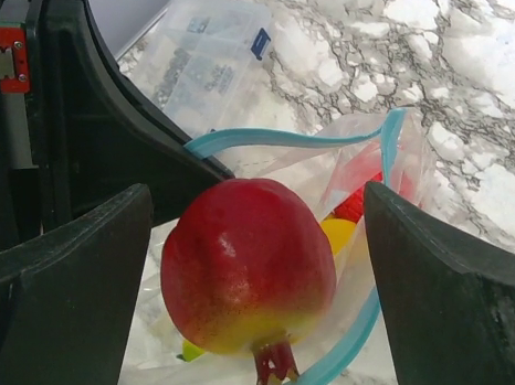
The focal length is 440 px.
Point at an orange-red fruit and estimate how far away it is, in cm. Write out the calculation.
Position in the image: (250, 277)
Opposite edges: (205, 348), (300, 200)
Size in pixels = sqrt((300 - 205)^2 + (348 - 200)^2) = 176 px
Physical size ≈ 7.1 cm
Depth = focal length * physical size / size in pixels = 440 * 7.1 / 176 = 17.8 cm
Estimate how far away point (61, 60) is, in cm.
13.7
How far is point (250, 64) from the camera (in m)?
0.452
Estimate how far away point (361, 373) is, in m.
0.333
